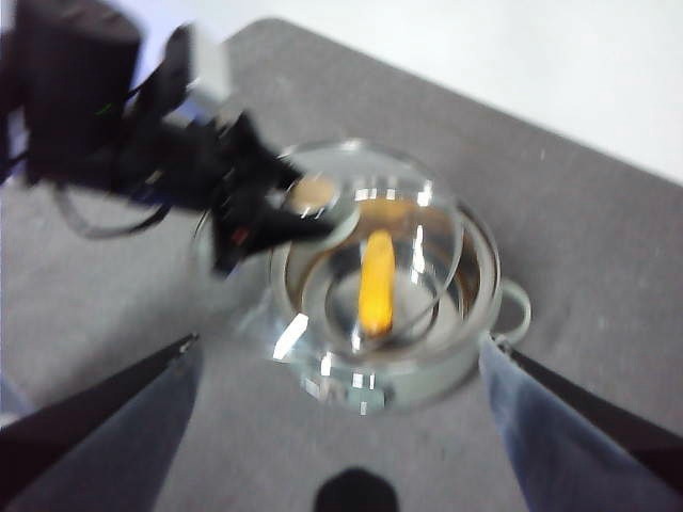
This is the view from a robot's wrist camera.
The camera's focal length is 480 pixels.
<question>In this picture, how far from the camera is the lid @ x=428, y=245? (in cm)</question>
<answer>55.6 cm</answer>
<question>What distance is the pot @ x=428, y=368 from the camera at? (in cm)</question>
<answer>42.8 cm</answer>
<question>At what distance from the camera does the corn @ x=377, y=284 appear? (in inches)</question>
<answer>20.9 in</answer>
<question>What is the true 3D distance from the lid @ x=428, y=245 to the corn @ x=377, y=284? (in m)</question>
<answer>0.079 m</answer>
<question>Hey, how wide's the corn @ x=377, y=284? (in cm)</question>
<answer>3.8 cm</answer>
